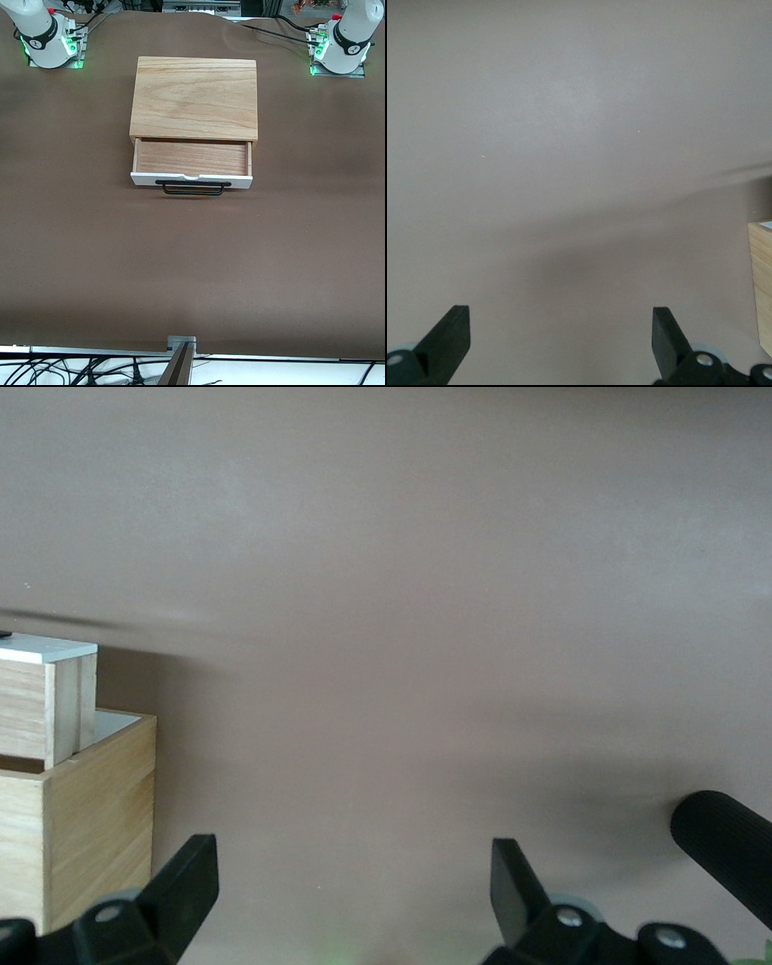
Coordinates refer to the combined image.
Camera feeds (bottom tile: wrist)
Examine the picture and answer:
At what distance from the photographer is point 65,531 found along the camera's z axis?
0.55 meters

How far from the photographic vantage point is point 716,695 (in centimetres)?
59.0

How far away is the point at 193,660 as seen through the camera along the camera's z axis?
0.58m

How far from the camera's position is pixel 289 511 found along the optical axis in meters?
0.54

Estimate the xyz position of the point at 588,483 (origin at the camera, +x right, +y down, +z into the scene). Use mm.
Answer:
(230, -225, 535)

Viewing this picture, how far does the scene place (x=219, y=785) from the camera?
61.6 centimetres

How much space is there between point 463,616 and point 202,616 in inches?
12.43

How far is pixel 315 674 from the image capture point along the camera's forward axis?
1.914 ft

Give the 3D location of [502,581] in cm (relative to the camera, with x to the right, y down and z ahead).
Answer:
(13.7, -11.6, 55.9)

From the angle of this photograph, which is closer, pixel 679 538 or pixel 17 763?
pixel 17 763

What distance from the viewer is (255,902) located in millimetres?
654

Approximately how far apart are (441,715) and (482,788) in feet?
0.38

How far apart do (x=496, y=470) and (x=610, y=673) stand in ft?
0.93

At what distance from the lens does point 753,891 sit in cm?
47.8

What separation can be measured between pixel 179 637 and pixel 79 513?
18.0 centimetres

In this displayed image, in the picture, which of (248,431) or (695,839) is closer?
(248,431)

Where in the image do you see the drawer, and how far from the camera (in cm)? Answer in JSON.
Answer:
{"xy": [46, 697], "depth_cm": 41.4}
